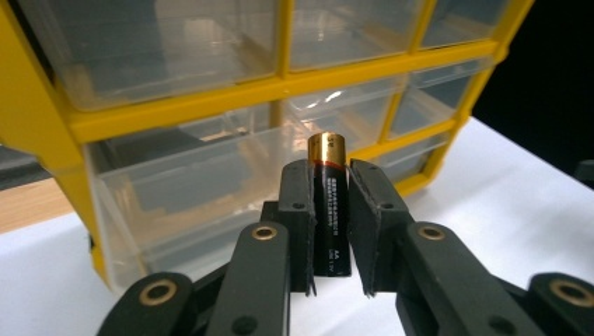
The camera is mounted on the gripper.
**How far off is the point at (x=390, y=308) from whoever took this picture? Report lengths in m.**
0.312m, roughly.

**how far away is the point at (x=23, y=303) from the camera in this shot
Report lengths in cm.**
Its depth is about 28.3cm.

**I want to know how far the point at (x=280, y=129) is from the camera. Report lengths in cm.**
The camera is 19.9cm from the point at (x=280, y=129).

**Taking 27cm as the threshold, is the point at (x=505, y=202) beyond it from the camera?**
Yes

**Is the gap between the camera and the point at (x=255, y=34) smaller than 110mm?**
No

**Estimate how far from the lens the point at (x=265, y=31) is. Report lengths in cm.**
Roughly 17.6cm.

